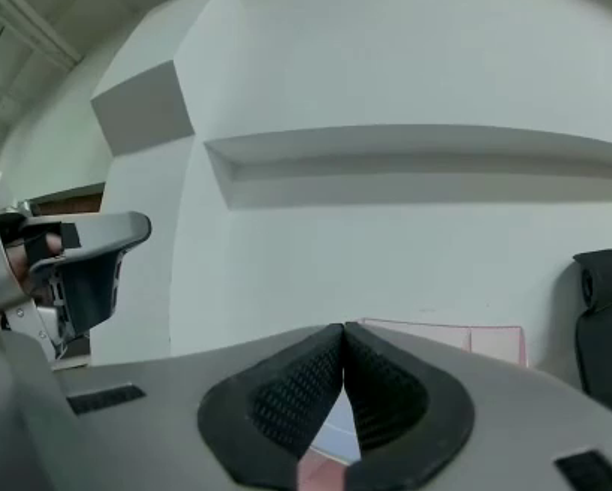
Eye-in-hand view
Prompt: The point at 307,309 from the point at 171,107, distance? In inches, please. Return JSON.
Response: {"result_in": 25.7}

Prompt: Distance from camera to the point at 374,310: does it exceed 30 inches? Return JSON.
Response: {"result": false}

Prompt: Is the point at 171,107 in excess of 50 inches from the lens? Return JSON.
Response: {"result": false}

